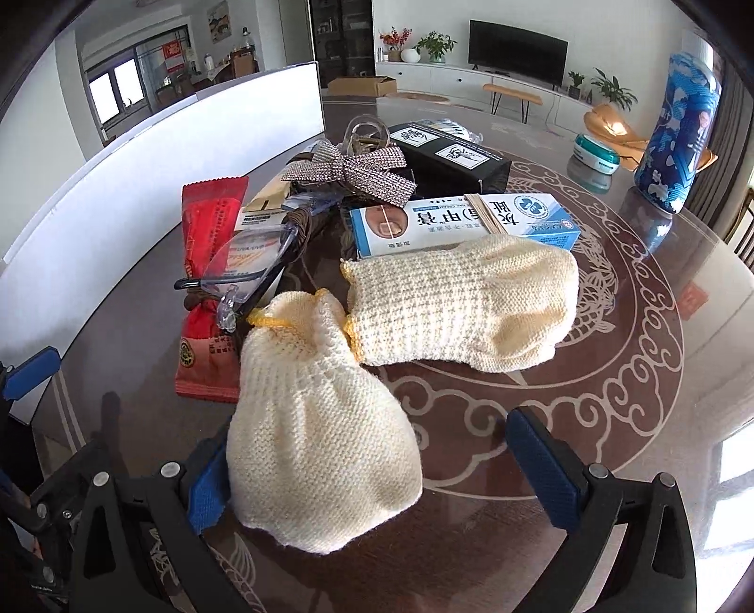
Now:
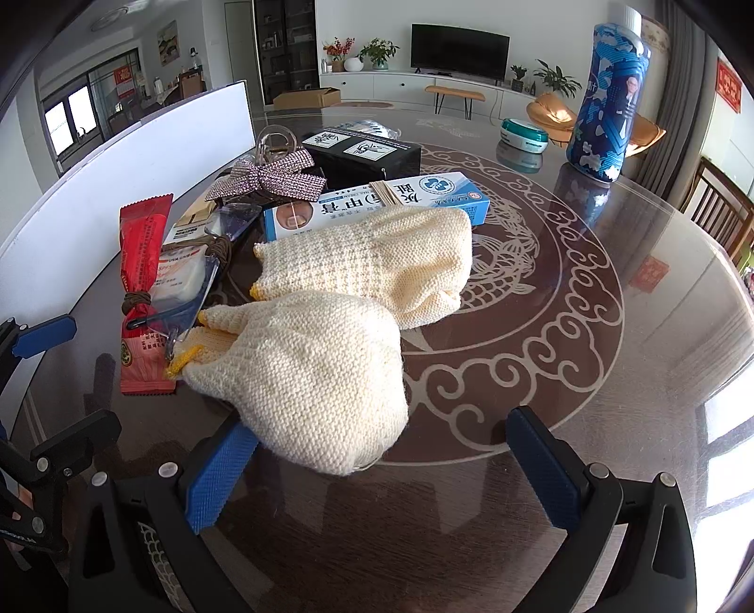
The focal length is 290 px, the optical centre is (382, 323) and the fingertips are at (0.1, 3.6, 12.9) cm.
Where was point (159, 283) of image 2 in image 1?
[230, 275]
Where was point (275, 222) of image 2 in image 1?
[366, 226]
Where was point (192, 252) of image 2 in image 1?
[266, 243]
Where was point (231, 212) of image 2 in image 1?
[309, 200]
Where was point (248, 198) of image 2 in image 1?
[328, 186]
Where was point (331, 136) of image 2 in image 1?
[418, 134]
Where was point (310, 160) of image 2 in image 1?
[402, 160]
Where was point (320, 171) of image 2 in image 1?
[410, 173]
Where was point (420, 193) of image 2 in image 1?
[516, 214]
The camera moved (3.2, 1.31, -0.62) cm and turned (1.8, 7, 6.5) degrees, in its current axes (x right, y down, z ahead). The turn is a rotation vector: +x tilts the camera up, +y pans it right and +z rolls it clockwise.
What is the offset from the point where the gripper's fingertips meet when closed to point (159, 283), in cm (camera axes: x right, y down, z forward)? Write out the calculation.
Same point in image 1: (230, 275)
Lens distortion: too large to triangulate
Estimated depth ≈ 13.6 cm
Right of the camera ≈ -13.4 cm
Down from the camera ≈ -2.4 cm
From the fingertips = (right, down, depth) - fingertips = (-13.4, -2.4, 13.6) - (0.1, 3.6, 12.9) = (-13.5, -6.0, 0.7) cm
If I closed now, would that point be between the fingertips? no
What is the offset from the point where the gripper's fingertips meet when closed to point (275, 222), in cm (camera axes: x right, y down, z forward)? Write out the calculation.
Same point in image 1: (366, 226)
Lens distortion: too large to triangulate
Estimated depth ≈ 15.6 cm
Right of the camera ≈ -6.3 cm
Down from the camera ≈ -6.0 cm
From the fingertips = (right, down, depth) - fingertips = (-6.3, -6.0, 15.6) - (0.1, 3.6, 12.9) = (-6.4, -9.6, 2.7) cm
If I closed now, would that point be between the fingertips? no
